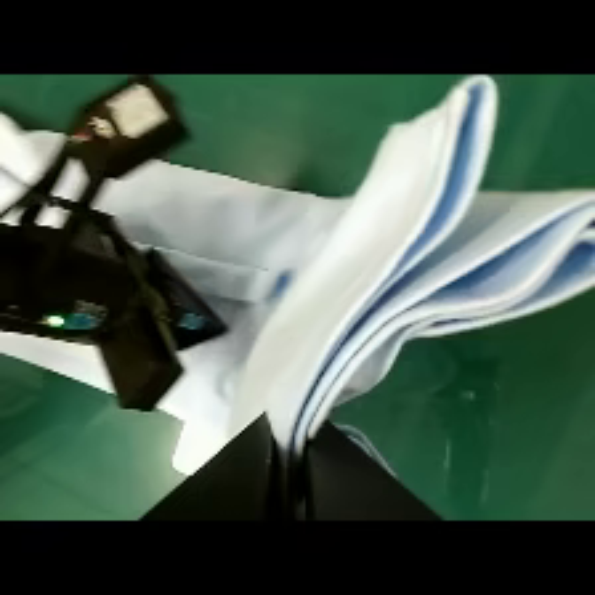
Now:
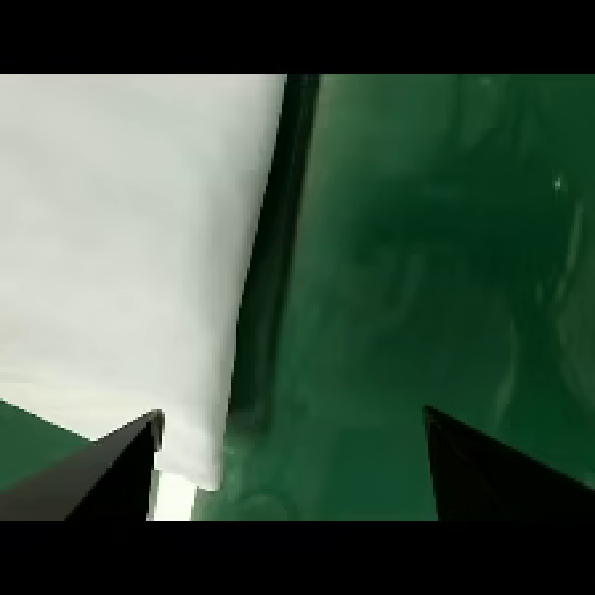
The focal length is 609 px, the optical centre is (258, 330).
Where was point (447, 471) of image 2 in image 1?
on the gripper
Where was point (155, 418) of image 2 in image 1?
on the gripper
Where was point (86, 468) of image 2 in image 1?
on the gripper
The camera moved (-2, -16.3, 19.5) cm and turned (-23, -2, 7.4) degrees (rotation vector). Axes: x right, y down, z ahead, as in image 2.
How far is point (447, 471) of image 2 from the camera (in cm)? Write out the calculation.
Match in image 1: it moves with the camera, so can't triangulate
Depth by eye ≈ 14.6 cm
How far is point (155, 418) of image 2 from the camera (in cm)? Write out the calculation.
Match in image 1: it moves with the camera, so can't triangulate
Depth by eye ≈ 16.2 cm
